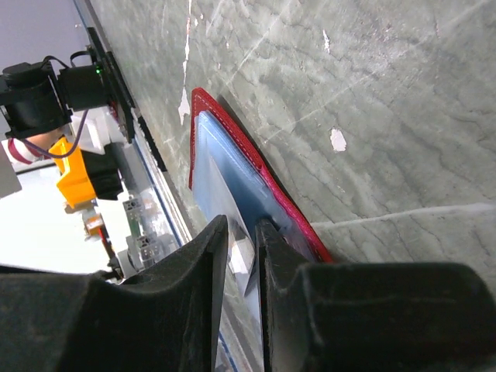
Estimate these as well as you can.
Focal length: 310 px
How far the fingers are from the holder @ column 232, row 155? In cm, please. 3.1
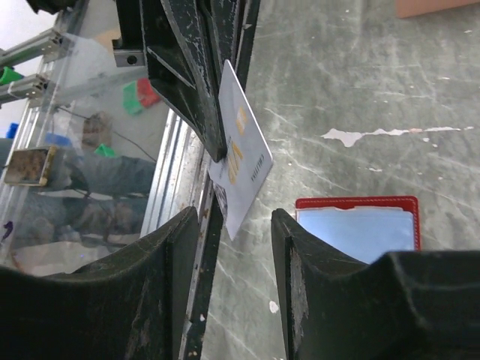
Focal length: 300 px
How far the fingers are from the white credit card @ column 244, row 161? In cm, please. 3.3
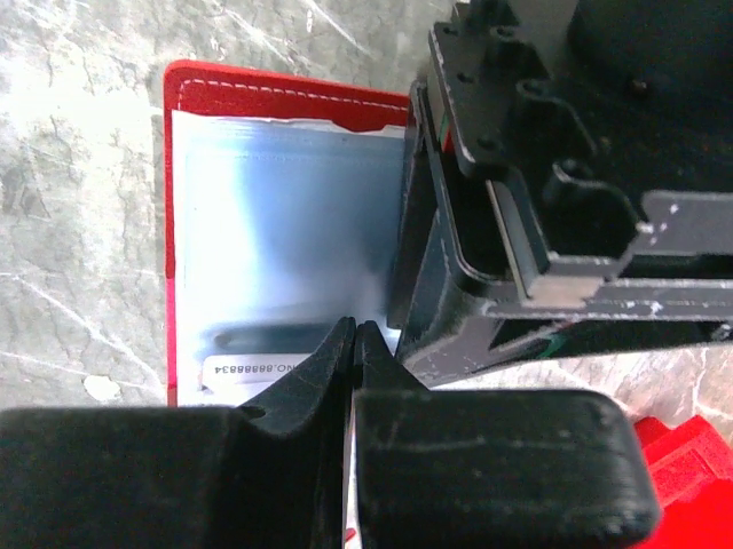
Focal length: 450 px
How far the fingers are from the white card @ column 246, row 367? In cm, please. 4.1
